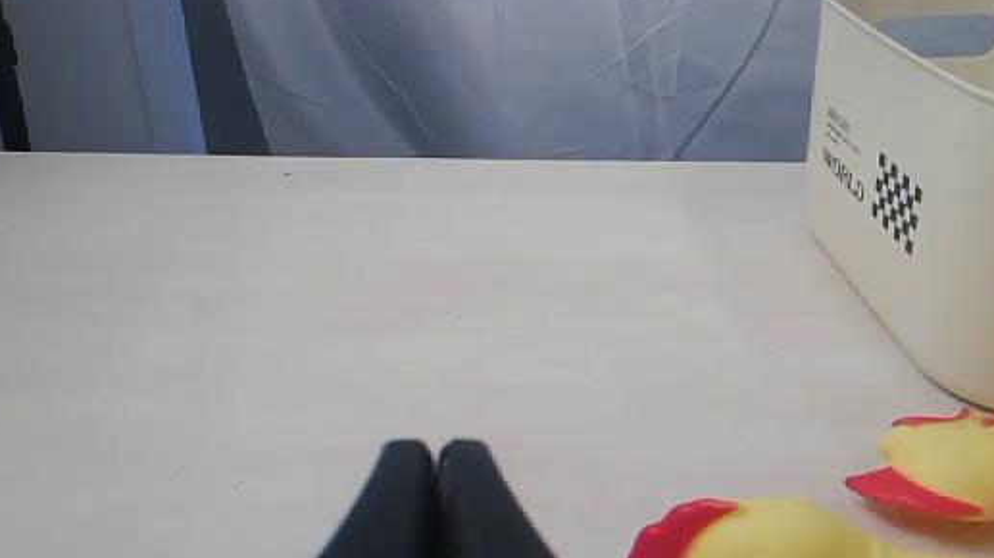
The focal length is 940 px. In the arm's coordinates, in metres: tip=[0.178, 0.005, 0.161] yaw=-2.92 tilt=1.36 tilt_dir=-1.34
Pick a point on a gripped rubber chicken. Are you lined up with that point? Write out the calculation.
Gripped rubber chicken: pixel (962, 468)
Spot straight below the gripper: below the image
Gap right in the image ~ 0.191 m
Gap up in the image ~ 0.169 m
Image right, in the arm's axes = (cos(yaw), sin(yaw)) = (cos(-2.92), sin(-2.92)) = (-0.976, -0.220)
Image up, in the arm's axes = (-sin(yaw), cos(yaw)) = (0.220, -0.976)
Move = gap right * image right + gap up * image up = 0.191 * (-0.976, -0.220) + 0.169 * (0.220, -0.976) = (-0.149, -0.207) m
Goal = tip + move = (0.178, 0.005) + (-0.149, -0.207) = (0.029, -0.202) m
Length of the move = sqrt((-0.149)**2 + (-0.207)**2) = 0.255 m
Lined up (within 0.02 m)? 0.255 >= 0.02, so no
